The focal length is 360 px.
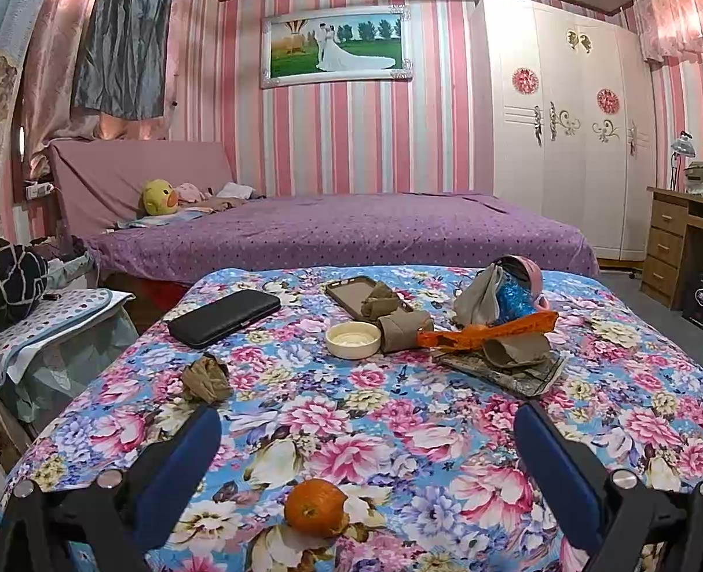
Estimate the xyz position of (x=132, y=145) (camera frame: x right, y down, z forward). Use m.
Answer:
(-1.339, -0.866, 1.756)

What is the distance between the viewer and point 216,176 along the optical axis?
9.152 ft

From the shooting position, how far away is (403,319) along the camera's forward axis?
38.2 cm

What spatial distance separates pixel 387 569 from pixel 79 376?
74.0cm

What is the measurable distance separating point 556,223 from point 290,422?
1.39 metres

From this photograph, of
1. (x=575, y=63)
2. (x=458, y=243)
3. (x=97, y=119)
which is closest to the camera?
(x=458, y=243)

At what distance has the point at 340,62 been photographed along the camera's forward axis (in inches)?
106.13

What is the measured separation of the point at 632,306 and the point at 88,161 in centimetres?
315.0

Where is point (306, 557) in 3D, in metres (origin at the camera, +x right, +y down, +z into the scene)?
(-0.027, 0.150, 0.155)

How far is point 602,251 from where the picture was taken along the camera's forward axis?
235.4 cm

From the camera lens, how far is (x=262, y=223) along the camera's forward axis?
1424 millimetres

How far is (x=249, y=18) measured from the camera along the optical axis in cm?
260.1

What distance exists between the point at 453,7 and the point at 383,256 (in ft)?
9.34

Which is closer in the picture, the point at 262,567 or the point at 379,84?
the point at 262,567

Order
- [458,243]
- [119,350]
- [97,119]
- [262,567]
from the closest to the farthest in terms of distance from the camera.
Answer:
1. [262,567]
2. [119,350]
3. [458,243]
4. [97,119]

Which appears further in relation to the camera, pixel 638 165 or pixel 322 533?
pixel 638 165

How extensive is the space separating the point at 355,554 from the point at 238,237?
46.96 inches

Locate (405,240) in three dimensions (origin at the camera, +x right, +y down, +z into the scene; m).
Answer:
(0.176, -0.150, 1.150)

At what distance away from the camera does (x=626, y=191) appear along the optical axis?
85.79 inches

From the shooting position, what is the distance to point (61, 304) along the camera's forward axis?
0.61 meters

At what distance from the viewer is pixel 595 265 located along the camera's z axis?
106.3 centimetres

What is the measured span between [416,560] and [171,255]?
1338 millimetres
